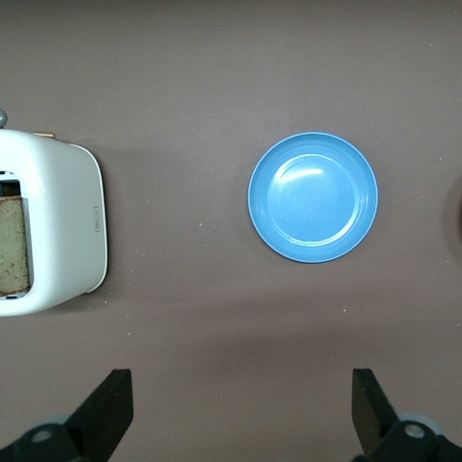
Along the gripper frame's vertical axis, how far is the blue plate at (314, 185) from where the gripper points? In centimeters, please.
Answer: Up 10.3 cm
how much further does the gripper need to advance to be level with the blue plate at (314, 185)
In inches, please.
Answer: About 16.9 in
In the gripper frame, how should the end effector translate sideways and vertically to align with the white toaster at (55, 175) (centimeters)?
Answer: Left 24.8 cm, up 10.9 cm
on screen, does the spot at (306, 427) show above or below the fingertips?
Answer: Below
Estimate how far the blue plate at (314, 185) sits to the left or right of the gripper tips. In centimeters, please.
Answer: Right 8.3 cm
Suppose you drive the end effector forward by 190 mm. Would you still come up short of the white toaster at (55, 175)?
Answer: Yes
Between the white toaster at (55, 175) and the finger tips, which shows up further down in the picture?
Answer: The finger tips
